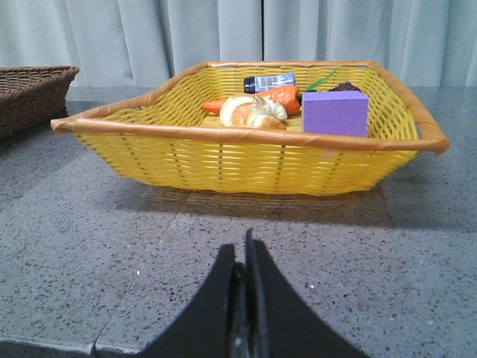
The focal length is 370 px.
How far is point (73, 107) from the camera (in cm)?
66.3
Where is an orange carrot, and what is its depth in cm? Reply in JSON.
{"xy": [285, 95], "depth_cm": 51.0}
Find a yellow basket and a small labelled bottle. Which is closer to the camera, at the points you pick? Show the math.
Yellow basket: pixel (156, 137), depth ≈ 27.2 cm
Small labelled bottle: pixel (257, 83), depth ≈ 55.2 cm
Depths: 27.2 < 55.2
Answer: yellow basket
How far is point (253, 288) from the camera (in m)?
0.087
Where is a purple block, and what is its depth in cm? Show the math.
Position in the image: (337, 112)
Opposite edges: (303, 111), (368, 114)
Size in pixels = √((368 - 303)² + (114 - 111)²) = 65 px
Real size ≈ 6.0 cm
Distance from the camera = focal length · real size / size in pixels = 370 · 6.0 / 65 = 34.2 cm
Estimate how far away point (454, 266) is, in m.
0.242
